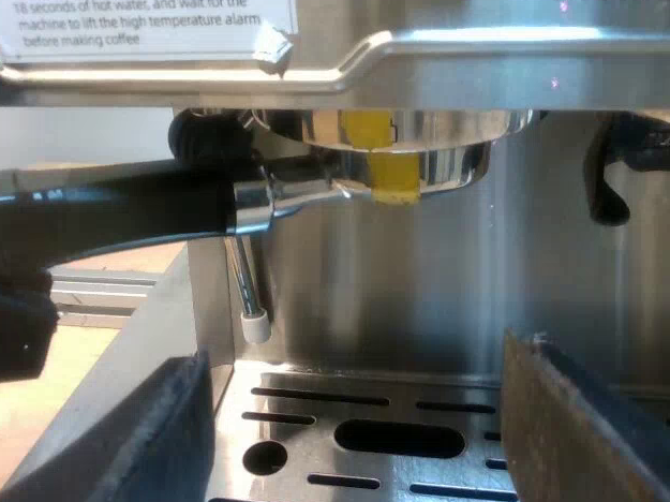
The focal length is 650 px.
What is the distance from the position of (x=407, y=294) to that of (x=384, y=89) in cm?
17.1

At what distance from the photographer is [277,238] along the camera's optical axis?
0.298 metres

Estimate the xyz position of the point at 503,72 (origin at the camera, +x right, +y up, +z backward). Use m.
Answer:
(0.036, 0.038, -0.139)

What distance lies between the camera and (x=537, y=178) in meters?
0.276

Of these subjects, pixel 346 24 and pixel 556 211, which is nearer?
pixel 346 24

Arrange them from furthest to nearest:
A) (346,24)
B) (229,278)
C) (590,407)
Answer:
(229,278), (346,24), (590,407)

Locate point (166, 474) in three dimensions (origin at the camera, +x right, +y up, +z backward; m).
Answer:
(-0.023, -0.031, -0.090)

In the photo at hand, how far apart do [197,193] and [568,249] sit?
0.168 m

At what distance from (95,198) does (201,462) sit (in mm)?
108

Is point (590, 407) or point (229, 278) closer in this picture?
point (590, 407)

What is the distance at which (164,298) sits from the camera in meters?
0.406

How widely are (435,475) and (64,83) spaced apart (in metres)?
0.203

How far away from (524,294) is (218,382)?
15.5 centimetres

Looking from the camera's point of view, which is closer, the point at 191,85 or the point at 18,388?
the point at 191,85

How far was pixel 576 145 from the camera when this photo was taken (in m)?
0.269

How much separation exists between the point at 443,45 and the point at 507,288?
18.2 centimetres

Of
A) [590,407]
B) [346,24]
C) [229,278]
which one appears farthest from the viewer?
[229,278]

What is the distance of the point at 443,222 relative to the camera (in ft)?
0.942

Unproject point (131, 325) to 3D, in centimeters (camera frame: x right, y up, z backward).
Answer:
(-11.8, -4.3, -38.2)

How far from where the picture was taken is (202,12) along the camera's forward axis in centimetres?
14.0

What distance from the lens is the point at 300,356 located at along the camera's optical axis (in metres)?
0.330

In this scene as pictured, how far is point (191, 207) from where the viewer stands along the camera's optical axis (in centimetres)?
20.6

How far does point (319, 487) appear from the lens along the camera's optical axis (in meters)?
0.265
